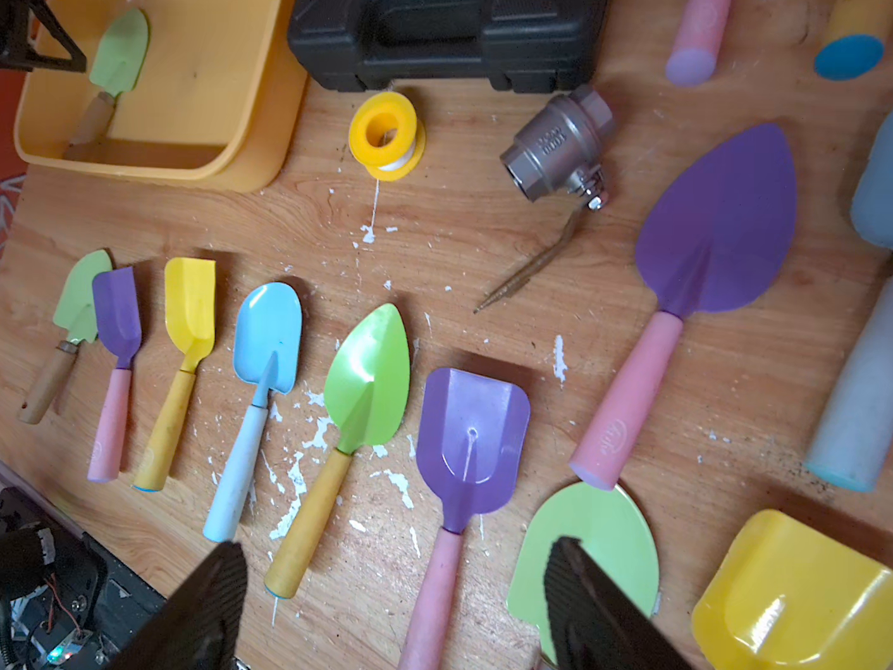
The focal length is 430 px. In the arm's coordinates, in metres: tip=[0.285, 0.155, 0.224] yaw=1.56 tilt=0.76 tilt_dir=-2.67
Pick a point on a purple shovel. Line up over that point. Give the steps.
Purple shovel: at (475, 410)
Going straight down, the gripper lands at: (527, 461)
Gap right in the image ≈ -0.030 m
Gap up in the image ≈ 0.032 m
Image right, in the arm's axes = (cos(yaw), sin(yaw)) = (cos(1.56), sin(1.56)) = (0.011, 1.000)
Image up, in the arm's axes = (-sin(yaw), cos(yaw)) = (-1.000, 0.011)
Move = gap right · image right + gap up · image up = -0.030 · (0.011, 1.000) + 0.032 · (-1.000, 0.011) = (-0.032, -0.030) m
Target = tip + move = (0.285, 0.155) + (-0.032, -0.030) = (0.253, 0.125) m
Distance to move = √((-0.032)² + (-0.030)²) = 0.044 m
Lined up before moving (within 0.02 m)? 0.044 ≥ 0.02, so no
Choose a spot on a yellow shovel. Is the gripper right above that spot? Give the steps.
Yellow shovel: at (188, 273)
Going straight down, the gripper lands at: (527, 461)
Gap right in the image ≈ -0.306 m
Gap up in the image ≈ 0.151 m
Image right, in the arm's axes = (cos(yaw), sin(yaw)) = (cos(1.56), sin(1.56)) = (0.011, 1.000)
Image up, in the arm's axes = (-sin(yaw), cos(yaw)) = (-1.000, 0.011)
Move = gap right · image right + gap up · image up = -0.306 · (0.011, 1.000) + 0.151 · (-1.000, 0.011) = (-0.154, -0.304) m
Target = tip + move = (0.285, 0.155) + (-0.154, -0.304) = (0.131, -0.149) m
Distance to move = √((-0.154)² + (-0.304)²) = 0.341 m
Lined up (within 0.02 m)? 0.341 ≥ 0.02, so no
